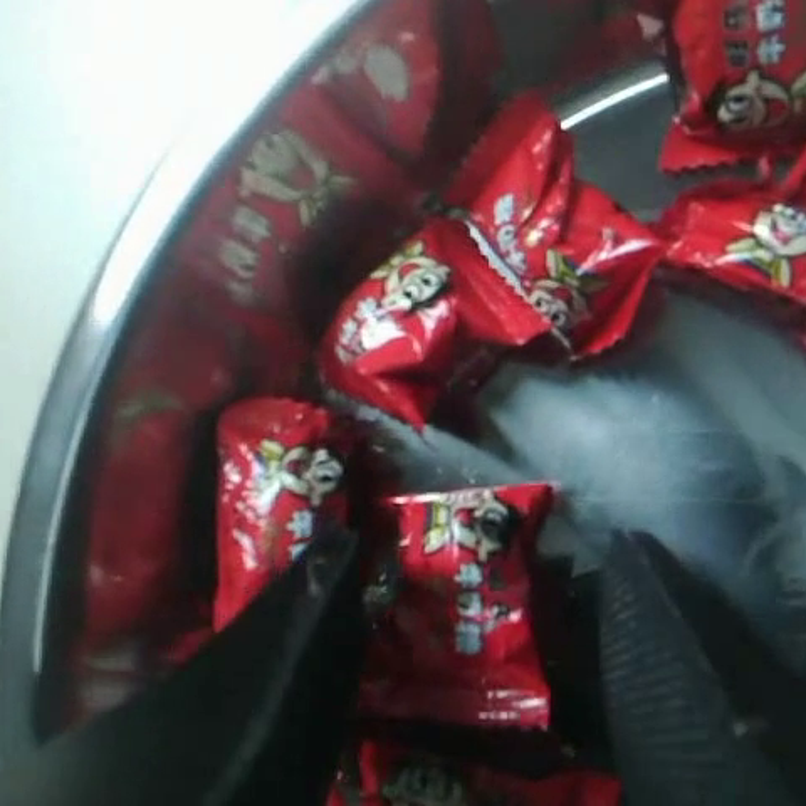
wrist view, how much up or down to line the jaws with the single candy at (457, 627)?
Down 0.5 cm
